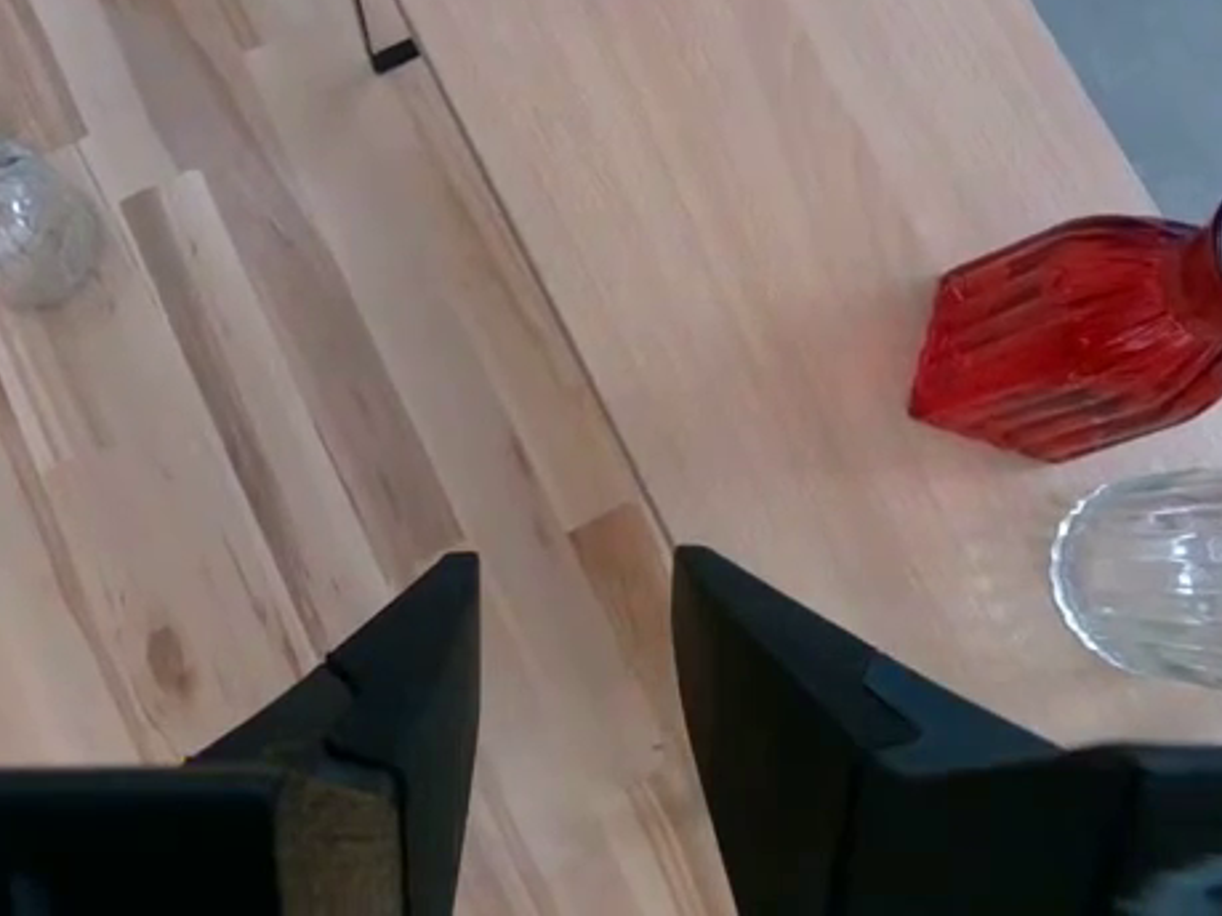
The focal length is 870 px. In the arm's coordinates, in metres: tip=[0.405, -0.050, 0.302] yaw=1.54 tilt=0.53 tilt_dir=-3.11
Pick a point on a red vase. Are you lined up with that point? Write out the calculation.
Red vase: at (1098, 328)
Going straight down, the gripper lands at: (542, 588)
Gap right in the picture ~ 0.136 m
Gap up in the picture ~ 0.063 m
Picture right, in the arm's axes = (cos(yaw), sin(yaw)) = (cos(1.54), sin(1.54)) = (0.031, 1.000)
Picture up, in the arm's axes = (-sin(yaw), cos(yaw)) = (-1.000, 0.031)
Move = gap right * picture right + gap up * picture up = 0.136 * (0.031, 1.000) + 0.063 * (-1.000, 0.031) = (-0.059, 0.138) m
New position = tip + move = (0.405, -0.050) + (-0.059, 0.138) = (0.346, 0.088) m
Length of the move = sqrt((-0.059)**2 + 0.138**2) = 0.150 m
Lined up (within 0.02 m)? 0.150 >= 0.02, so no
